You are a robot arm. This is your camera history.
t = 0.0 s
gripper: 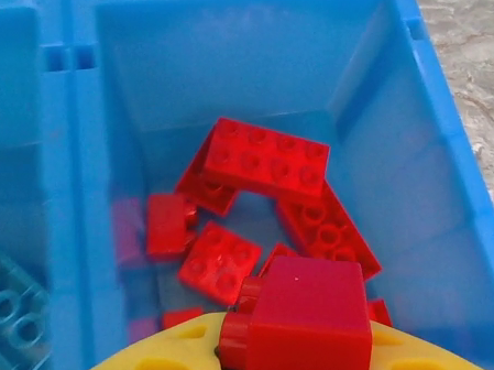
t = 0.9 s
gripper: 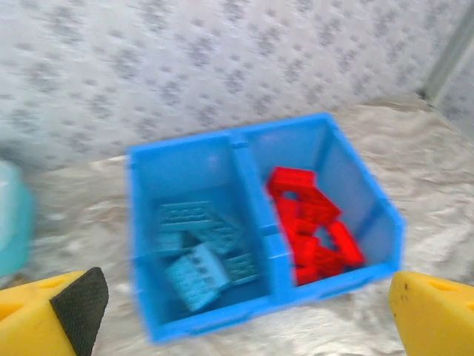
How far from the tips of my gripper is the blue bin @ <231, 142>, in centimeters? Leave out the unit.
32.4
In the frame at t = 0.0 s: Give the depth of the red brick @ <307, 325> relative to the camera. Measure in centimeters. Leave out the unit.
6.2
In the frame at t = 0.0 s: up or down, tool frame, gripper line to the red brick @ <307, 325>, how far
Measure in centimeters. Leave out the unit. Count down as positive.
-2.6
